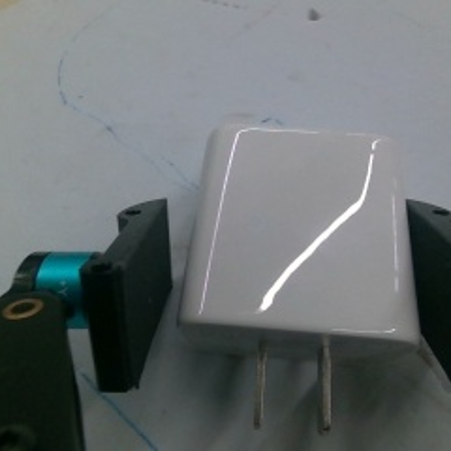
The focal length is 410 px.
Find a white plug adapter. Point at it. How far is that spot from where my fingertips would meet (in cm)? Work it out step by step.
Where the fingertips would meet: at (283, 248), depth ≈ 11.2 cm
White plug adapter: at (299, 288), depth ≈ 7.5 cm
Forward = object depth - fingertip depth = 7.5 - 11.2 = -3.7 cm
Right of the fingertips ≈ -0.1 cm
Down from the fingertips ≈ 0.5 cm
Distance = √(forward² + right² + down²) = √((-3.7)² + (-0.1)² + 0.5²) = 3.7 cm
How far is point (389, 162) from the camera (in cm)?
8.8
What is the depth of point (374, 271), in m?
0.077
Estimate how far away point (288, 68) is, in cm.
13.9
